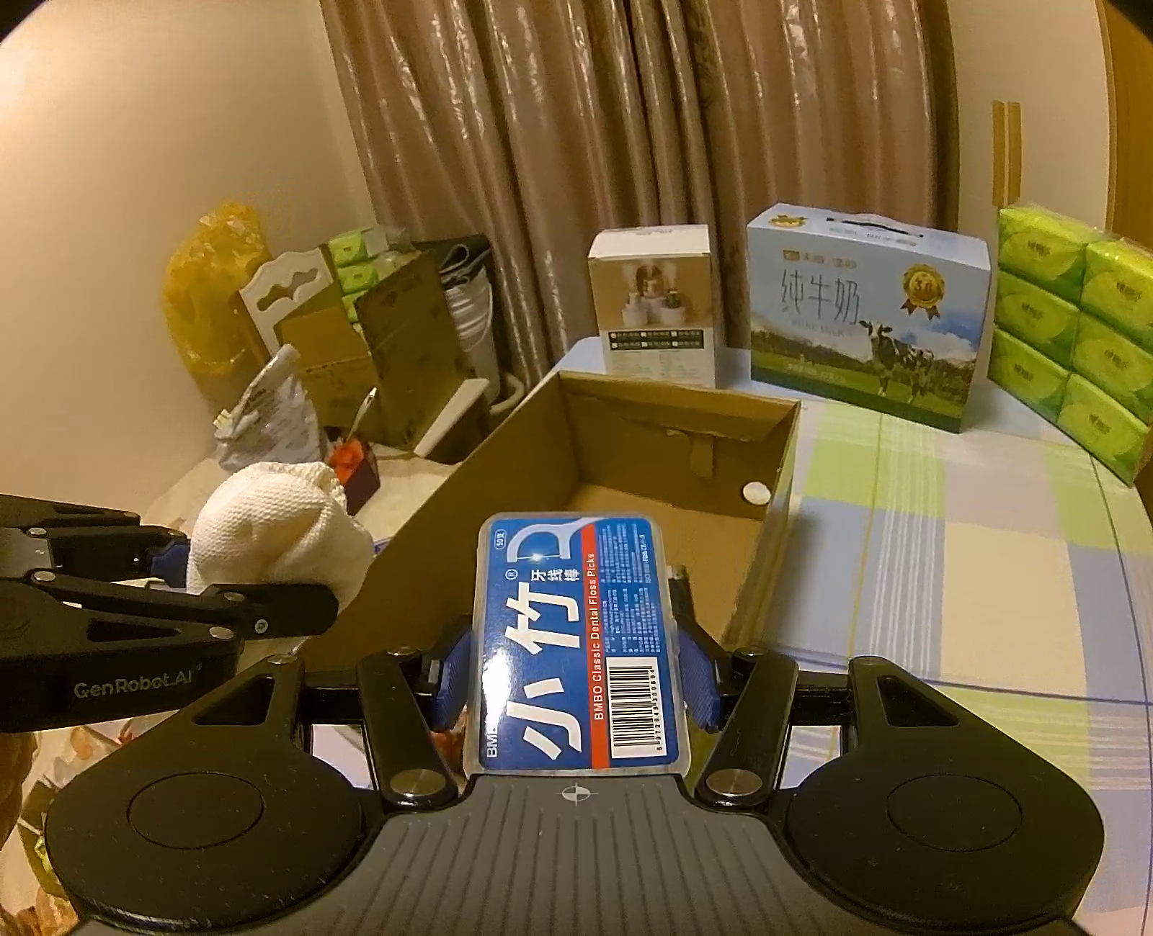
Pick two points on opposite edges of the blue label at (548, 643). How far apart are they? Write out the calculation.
Actual span ≈ 4.4 cm
Endpoints: (480, 643), (667, 643)
Span in pixels = 667 − 480 = 187 px
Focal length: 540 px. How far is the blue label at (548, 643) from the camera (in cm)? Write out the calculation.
Distance = focal length × actual span ÷ span in pixels = 540 × 4.4 ÷ 187 = 12.7 cm
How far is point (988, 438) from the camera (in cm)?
48.7
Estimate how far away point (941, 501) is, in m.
0.44
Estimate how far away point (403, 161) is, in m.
1.54
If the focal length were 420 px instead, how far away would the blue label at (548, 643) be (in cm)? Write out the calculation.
Distance = focal length × actual span ÷ span in pixels = 420 × 4.4 ÷ 187 = 9.9 cm
